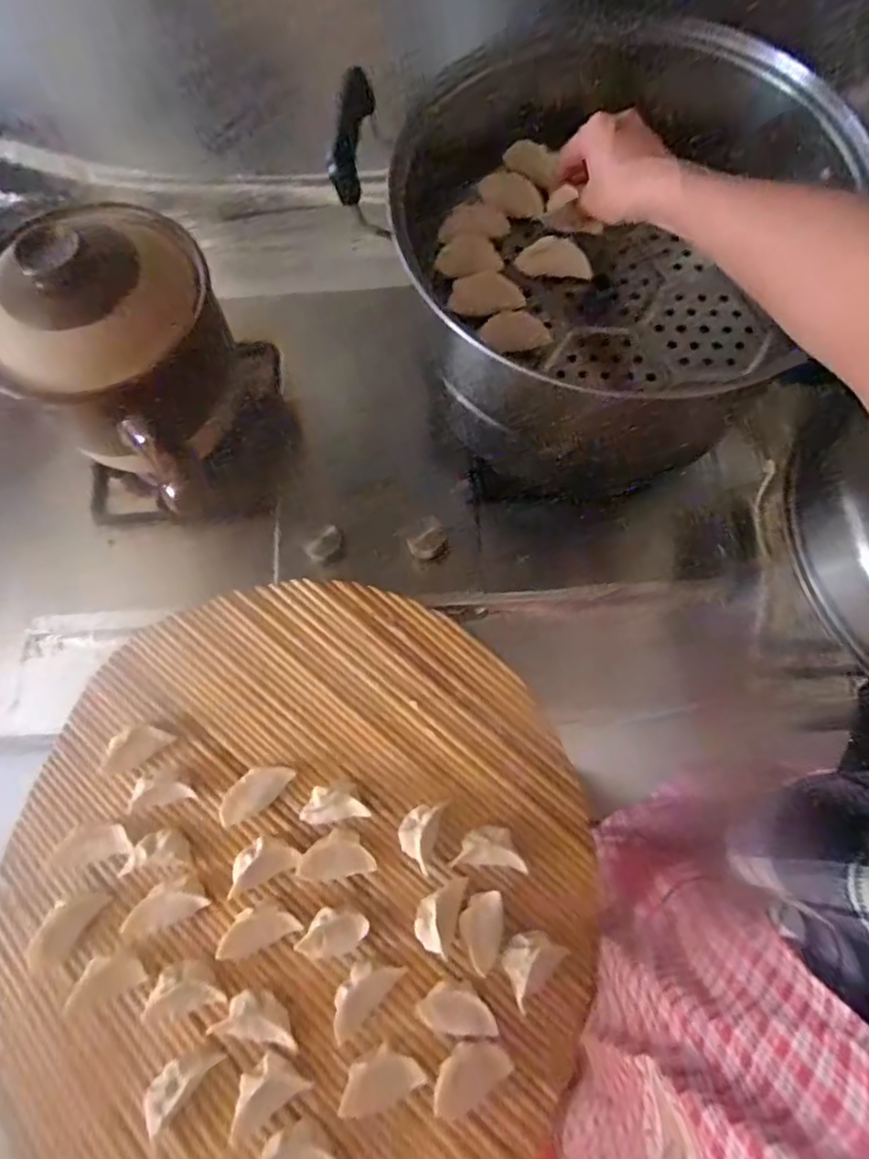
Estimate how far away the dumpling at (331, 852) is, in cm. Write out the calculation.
Endpoints: (296, 875), (373, 857)
True span ≈ 6.6 cm
Span in the image = √((373 − 296)² + (875 − 857)²) = 79 px
Focal length ≈ 580 px
Depth = focal length × true span ÷ span in the image = 580 × 6.6 ÷ 79 = 48.5 cm
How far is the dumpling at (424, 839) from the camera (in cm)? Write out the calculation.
Endpoints: (442, 802), (425, 876)
True span ≈ 6.4 cm
Span in the image = √((442 − 425)² + (876 − 802)²) = 76 px
Depth = focal length × true span ÷ span in the image = 580 × 6.4 ÷ 76 = 48.8 cm
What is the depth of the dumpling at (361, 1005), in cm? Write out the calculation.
Endpoints: (401, 967), (338, 1046)
True span ≈ 7.7 cm
Span in the image = √((401 − 338)² + (1046 − 967)²) = 101 px
Depth = focal length × true span ÷ span in the image = 580 × 7.7 ÷ 101 = 44.2 cm
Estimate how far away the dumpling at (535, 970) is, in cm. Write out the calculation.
Endpoints: (566, 948), (520, 1012)
True span ≈ 6.1 cm
Span in the image = √((566 − 520)² + (1012 − 948)²) = 79 px
Depth = focal length × true span ÷ span in the image = 580 × 6.1 ÷ 79 = 44.8 cm
